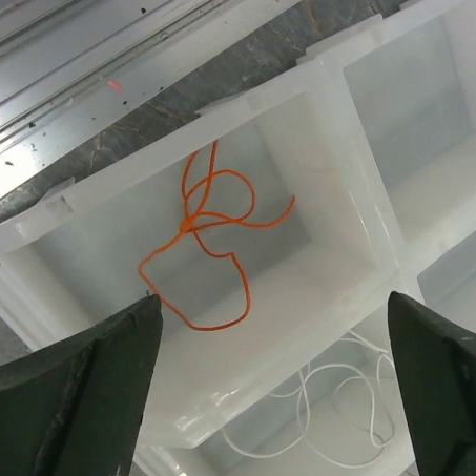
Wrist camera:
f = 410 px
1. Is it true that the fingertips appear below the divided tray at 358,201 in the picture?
yes
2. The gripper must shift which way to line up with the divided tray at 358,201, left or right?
right
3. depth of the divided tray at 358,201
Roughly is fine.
around 8 inches
